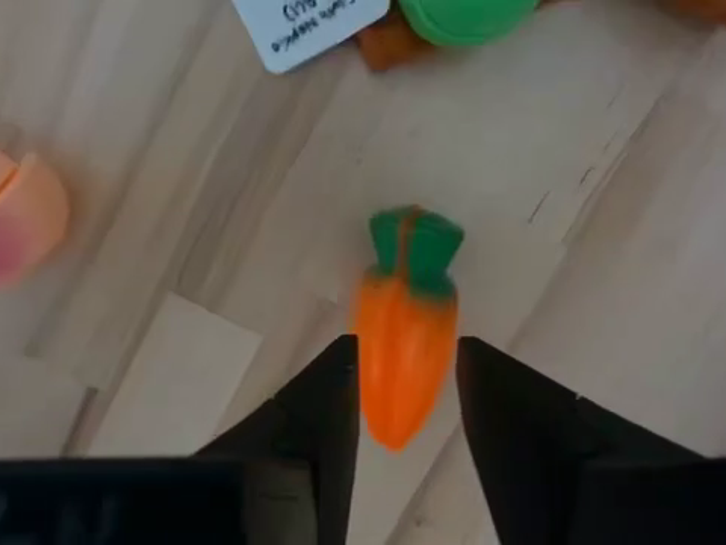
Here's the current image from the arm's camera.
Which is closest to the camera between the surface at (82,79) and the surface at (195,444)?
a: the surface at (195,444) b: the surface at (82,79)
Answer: b: the surface at (82,79)
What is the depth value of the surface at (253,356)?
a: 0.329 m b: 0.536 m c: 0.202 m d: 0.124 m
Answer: c: 0.202 m
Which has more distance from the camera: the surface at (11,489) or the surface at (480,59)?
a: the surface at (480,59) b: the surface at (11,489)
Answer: a: the surface at (480,59)
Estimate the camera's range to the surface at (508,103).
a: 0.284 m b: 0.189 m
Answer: b: 0.189 m
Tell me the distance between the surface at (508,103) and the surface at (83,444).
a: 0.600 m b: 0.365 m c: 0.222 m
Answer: c: 0.222 m
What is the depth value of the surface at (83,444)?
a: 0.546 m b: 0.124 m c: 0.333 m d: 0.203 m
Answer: d: 0.203 m
